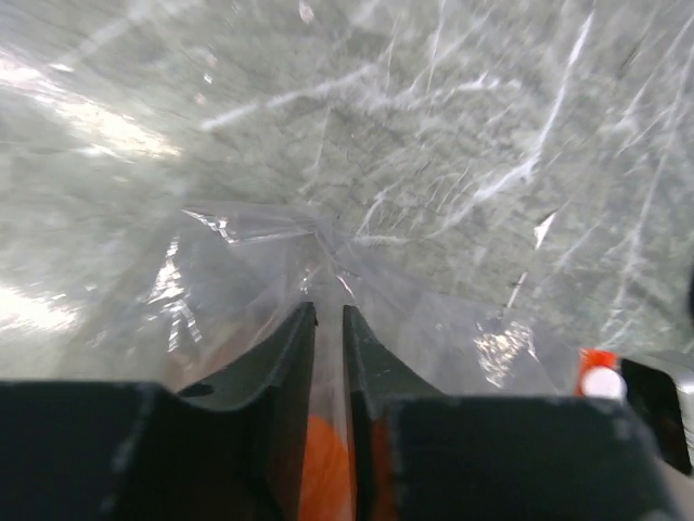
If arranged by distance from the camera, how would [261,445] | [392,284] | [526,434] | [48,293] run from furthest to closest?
[392,284] → [48,293] → [261,445] → [526,434]

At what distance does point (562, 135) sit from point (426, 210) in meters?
0.102

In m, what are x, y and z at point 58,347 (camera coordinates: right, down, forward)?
(-0.111, 0.033, 0.163)

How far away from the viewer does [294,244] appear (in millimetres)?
194

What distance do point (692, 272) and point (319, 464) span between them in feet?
1.039

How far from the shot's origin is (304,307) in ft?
0.461

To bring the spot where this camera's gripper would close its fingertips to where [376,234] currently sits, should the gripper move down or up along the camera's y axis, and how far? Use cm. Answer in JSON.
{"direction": "up", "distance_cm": 3.2}

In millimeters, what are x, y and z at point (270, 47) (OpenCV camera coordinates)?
(-31, -90, 175)

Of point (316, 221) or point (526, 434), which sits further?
point (316, 221)

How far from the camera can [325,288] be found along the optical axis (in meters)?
0.203

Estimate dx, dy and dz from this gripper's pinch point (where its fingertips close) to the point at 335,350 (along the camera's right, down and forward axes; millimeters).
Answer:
(1, 25, 61)

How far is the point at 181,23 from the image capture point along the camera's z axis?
0.528 feet

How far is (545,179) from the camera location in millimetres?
248

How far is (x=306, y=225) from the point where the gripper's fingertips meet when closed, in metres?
0.058

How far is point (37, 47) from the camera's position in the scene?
14.5 centimetres

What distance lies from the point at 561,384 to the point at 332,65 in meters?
0.246

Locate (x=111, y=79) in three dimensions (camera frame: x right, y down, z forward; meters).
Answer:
(-0.087, -0.068, 0.155)

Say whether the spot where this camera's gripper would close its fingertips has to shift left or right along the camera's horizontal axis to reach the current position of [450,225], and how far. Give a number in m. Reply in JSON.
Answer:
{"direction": "right", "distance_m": 0.062}

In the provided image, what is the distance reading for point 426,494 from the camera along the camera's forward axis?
29 millimetres

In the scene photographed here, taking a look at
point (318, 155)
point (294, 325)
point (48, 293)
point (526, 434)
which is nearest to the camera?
point (526, 434)

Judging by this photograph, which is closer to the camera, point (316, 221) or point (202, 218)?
point (202, 218)

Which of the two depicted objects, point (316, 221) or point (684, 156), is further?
point (684, 156)

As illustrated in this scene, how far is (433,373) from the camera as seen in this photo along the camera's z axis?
238mm

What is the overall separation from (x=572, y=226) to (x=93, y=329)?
264 millimetres

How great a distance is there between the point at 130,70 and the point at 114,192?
0.046 m

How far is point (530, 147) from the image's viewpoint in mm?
239

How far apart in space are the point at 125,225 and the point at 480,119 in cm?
17.8
